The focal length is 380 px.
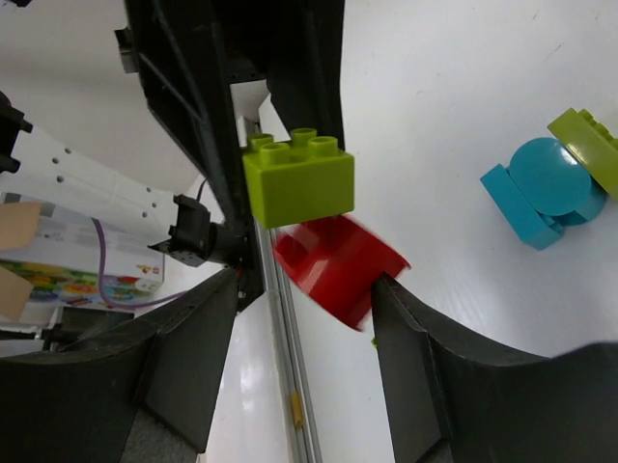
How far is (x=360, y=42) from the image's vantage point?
524 millimetres

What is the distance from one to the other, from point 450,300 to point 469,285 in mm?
22

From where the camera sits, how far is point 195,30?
0.113m

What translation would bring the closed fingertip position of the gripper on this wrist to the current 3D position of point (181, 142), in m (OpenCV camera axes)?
(-0.048, -0.054, 0.001)

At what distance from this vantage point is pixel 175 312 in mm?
98

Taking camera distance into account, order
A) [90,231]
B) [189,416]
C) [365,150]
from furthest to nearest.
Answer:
[90,231]
[365,150]
[189,416]

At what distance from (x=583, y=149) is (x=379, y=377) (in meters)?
0.254

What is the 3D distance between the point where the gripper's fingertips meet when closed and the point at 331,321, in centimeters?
29.6

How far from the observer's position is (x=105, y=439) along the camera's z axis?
63 mm

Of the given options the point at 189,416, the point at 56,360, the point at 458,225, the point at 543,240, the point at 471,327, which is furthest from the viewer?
the point at 458,225

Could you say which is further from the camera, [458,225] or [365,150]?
[365,150]

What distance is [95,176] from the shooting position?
0.412 metres

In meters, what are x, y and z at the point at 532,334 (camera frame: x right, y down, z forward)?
(0.154, 0.076, 0.269)

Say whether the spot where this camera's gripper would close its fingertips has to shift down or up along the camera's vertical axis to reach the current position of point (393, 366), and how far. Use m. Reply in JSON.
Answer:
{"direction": "down", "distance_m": 0.019}

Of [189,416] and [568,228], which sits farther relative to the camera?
[568,228]

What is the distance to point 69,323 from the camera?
232.2cm

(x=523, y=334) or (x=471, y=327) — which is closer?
(x=523, y=334)

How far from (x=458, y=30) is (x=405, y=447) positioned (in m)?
0.419

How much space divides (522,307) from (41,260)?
83.0 centimetres

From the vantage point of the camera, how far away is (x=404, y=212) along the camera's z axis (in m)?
0.390

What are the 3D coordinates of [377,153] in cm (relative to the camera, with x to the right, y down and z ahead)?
(6.9, -8.8, 44.3)

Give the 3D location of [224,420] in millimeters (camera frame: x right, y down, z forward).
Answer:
(-136, 279, 548)

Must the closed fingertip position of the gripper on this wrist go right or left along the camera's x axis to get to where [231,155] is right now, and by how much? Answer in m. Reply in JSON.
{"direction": "left", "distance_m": 0.022}

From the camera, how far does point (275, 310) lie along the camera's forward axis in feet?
1.700

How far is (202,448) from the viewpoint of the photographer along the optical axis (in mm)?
107

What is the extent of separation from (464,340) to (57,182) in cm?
42.3

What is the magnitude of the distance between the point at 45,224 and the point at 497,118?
849 millimetres
